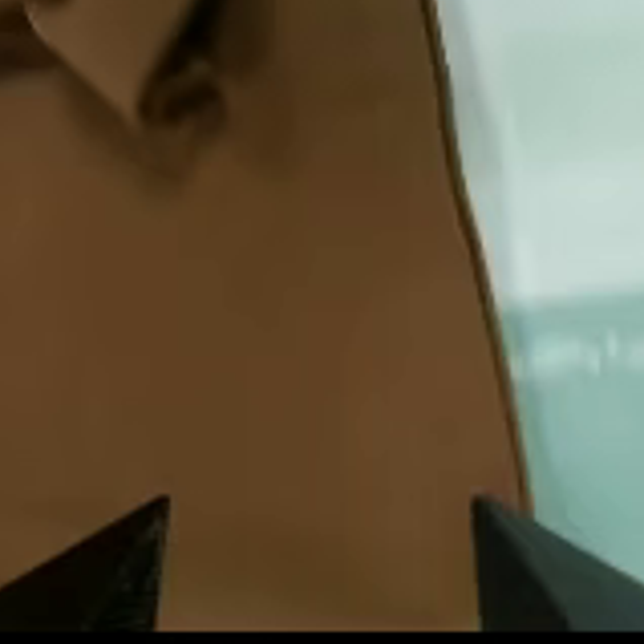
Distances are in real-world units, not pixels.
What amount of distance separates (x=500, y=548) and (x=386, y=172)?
148mm

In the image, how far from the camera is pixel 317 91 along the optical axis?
296 mm

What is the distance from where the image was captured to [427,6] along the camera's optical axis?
0.921 feet

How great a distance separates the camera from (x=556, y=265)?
27.4 cm

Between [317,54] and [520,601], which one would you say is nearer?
[520,601]

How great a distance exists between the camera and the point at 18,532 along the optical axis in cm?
37.4

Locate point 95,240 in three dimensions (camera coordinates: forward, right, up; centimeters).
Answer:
(34.1, -8.3, 3.0)

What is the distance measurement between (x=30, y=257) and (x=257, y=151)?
0.106 meters

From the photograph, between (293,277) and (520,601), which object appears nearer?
(520,601)

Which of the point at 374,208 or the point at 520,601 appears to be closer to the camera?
the point at 520,601

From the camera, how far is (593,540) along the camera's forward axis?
0.280m

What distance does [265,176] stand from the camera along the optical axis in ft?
1.012

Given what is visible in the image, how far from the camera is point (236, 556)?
1.097 feet

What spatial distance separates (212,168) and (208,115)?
17 millimetres

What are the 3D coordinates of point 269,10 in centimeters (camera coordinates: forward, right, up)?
(29.7, -1.7, 9.9)

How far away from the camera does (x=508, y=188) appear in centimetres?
27.7

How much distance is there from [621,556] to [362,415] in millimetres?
90

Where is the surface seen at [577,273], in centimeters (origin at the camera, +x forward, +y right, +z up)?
(27.2, 7.5, 1.4)

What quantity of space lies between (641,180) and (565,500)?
97 mm

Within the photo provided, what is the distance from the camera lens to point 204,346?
1.077 ft

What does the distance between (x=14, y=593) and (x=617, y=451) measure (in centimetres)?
18.8
